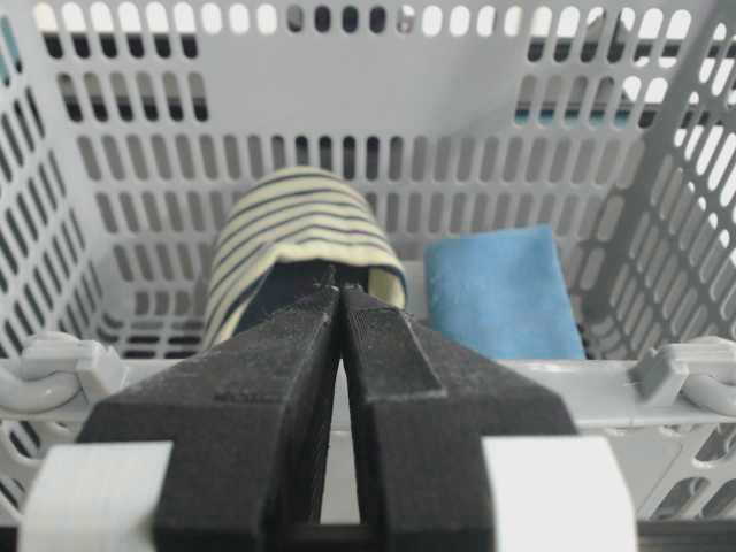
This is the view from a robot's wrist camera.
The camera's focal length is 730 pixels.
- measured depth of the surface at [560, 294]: 16.2 in.
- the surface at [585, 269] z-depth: 21.4 in.
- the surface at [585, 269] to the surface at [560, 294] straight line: 5.7 in.
